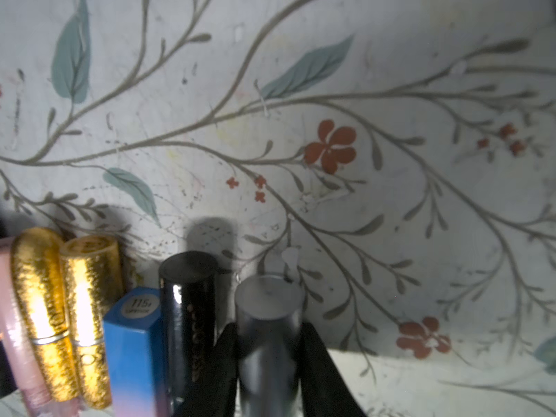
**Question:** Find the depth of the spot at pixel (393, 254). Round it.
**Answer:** It's about 8 cm away.

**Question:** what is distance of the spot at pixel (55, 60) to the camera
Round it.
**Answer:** Depth: 8 cm.

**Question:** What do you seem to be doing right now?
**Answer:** I seem to be picking up or placing a grey cylindrical tube beside a row of cosmetics.

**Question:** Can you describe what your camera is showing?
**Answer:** A dark gripper is around a grey cylinder next to a row of gold, blue, black and pink cosmetic-like tubes, against a pale surface patterned with vines, leaves and red flowers.

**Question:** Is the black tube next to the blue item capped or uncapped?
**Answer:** It looks capped.

